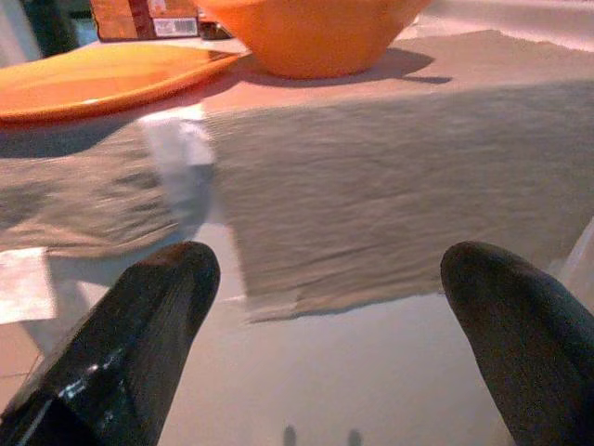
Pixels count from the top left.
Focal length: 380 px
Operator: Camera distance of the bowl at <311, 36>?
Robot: It's about 25.3 centimeters away.
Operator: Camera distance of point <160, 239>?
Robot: It's about 28.9 centimeters away.
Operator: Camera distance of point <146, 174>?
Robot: It's about 25.2 centimeters away.
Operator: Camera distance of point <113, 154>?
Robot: It's about 24.2 centimeters away.
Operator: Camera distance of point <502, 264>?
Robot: It's about 8.1 centimeters away.
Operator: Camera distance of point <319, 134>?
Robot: It's about 25.4 centimeters away.
